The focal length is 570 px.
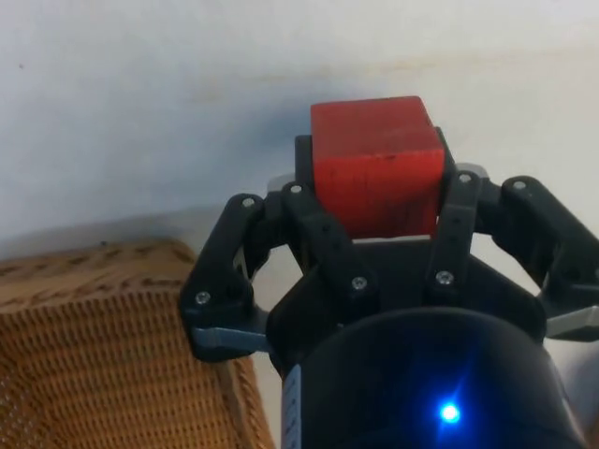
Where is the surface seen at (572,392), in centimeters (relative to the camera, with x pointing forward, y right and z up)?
(49.5, 23.3, -13.6)

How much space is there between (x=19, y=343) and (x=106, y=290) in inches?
5.39

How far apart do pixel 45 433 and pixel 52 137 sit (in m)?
0.248

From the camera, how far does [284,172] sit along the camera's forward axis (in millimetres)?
333

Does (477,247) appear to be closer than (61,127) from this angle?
No

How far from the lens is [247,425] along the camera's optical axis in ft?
1.223

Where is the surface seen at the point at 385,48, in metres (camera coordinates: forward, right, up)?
(0.295, 0.043, 0.096)

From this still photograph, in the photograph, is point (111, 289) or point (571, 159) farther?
point (571, 159)

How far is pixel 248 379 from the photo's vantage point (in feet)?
1.138

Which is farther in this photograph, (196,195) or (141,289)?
(196,195)

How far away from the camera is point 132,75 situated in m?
0.290

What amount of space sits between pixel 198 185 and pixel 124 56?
0.082 metres

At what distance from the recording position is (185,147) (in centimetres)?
31.7

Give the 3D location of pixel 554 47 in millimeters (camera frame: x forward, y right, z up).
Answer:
(304, 134, 99)

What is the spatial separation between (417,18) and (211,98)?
113mm

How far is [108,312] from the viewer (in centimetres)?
37.7

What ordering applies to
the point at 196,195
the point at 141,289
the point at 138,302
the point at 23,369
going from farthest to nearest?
1. the point at 23,369
2. the point at 138,302
3. the point at 196,195
4. the point at 141,289

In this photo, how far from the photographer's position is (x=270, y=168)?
0.331m

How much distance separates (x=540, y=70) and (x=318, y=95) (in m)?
0.121

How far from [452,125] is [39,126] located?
0.225 metres

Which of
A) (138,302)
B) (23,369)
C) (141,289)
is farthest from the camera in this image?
(23,369)

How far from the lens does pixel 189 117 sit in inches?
12.08

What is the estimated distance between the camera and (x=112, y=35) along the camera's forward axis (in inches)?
10.88
